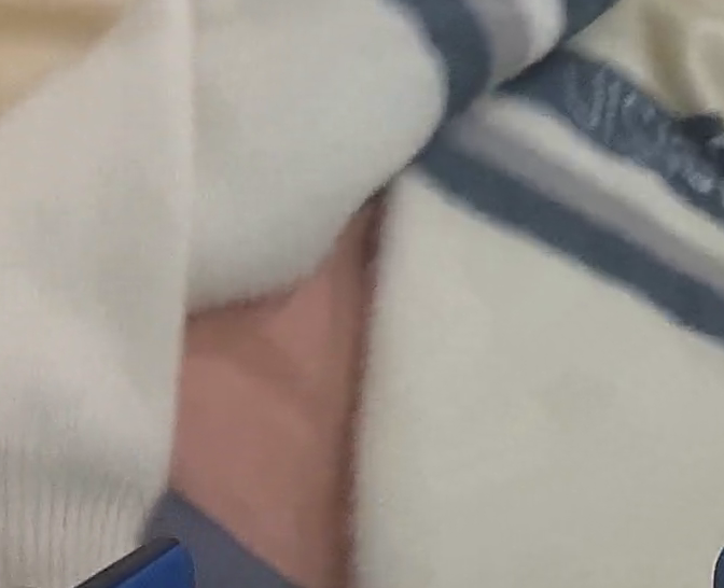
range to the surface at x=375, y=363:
10.5 inches
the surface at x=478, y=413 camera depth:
10.6 inches
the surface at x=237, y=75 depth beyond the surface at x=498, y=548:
1.5 inches
